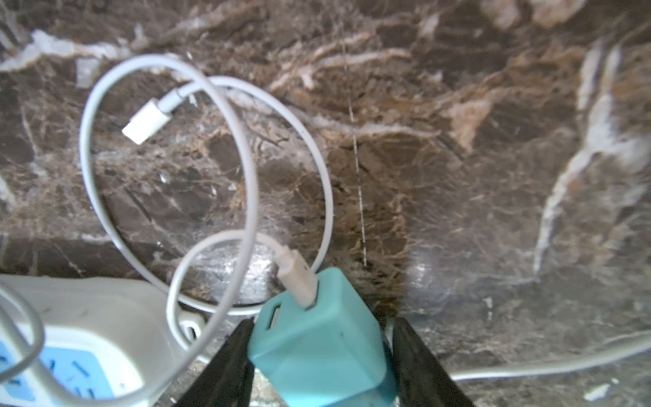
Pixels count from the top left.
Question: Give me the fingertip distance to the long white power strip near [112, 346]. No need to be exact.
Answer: 82 millimetres.

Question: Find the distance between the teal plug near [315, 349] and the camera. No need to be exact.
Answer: 76 millimetres.

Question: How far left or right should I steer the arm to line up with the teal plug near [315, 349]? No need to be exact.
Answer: Left: 3 millimetres.

